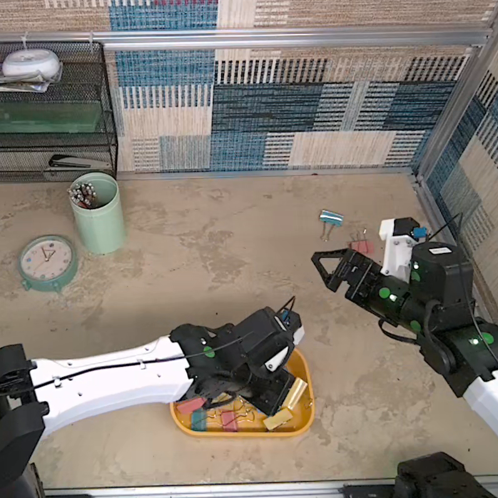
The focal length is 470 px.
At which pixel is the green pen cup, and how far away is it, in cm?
(95, 197), 96.8 cm
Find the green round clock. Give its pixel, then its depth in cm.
(47, 263), 103.0 cm
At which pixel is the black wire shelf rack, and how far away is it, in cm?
(20, 113), 100.2 cm
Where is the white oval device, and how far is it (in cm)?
(25, 64), 90.5 cm
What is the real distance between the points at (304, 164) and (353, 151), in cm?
12.7
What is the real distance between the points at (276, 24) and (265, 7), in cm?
4.6
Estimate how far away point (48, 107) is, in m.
1.088
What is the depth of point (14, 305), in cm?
102.1
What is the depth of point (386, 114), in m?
1.138
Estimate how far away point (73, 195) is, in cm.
94.3
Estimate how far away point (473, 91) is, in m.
1.052
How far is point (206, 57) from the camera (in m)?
1.017
